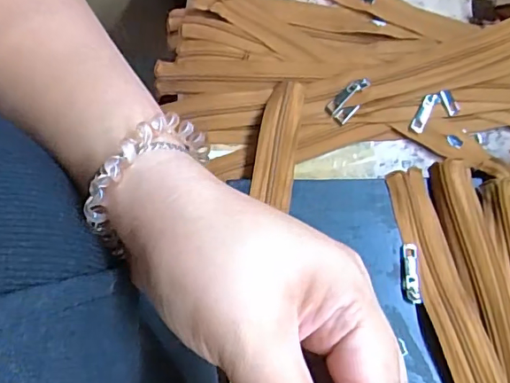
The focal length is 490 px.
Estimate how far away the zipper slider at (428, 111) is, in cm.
41.3
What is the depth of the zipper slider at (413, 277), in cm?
35.0
